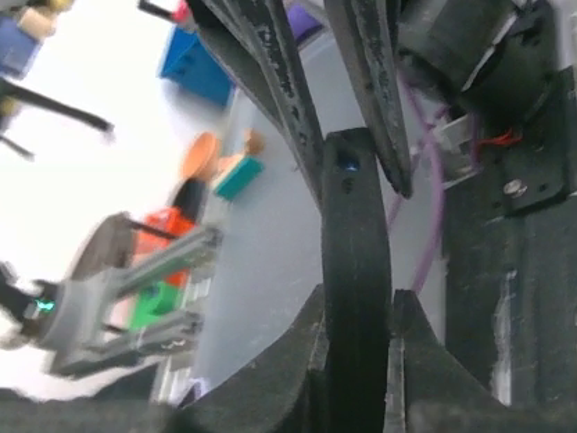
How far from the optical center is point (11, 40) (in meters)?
2.666

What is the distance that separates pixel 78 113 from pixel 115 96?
197 millimetres

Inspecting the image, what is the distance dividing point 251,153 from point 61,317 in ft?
1.293

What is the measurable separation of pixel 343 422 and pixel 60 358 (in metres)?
0.968

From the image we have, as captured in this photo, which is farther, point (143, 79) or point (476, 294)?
point (143, 79)

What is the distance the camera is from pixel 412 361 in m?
0.093

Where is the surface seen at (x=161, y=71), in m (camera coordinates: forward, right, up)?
(2.967, -0.577, 0.678)

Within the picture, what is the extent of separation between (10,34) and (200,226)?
2.224 meters

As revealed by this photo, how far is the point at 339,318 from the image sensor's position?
10.3 cm

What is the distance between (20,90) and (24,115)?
97mm

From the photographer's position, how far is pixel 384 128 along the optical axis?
13.5cm

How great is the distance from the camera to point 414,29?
0.377 metres

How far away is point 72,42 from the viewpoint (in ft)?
9.165

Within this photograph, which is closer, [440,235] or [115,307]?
[440,235]

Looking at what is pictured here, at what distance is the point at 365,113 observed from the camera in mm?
144

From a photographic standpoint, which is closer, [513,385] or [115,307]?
[513,385]

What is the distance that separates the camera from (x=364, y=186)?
0.381 ft

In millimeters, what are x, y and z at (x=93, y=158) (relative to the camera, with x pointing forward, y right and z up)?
(2659, -786, 237)

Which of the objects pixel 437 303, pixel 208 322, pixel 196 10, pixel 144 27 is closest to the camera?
pixel 196 10

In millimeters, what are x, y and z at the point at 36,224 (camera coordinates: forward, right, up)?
(2471, -936, -30)

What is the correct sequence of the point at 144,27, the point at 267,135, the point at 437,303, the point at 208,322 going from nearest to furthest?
the point at 437,303 → the point at 208,322 → the point at 267,135 → the point at 144,27

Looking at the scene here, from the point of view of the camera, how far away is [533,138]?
1.414 feet
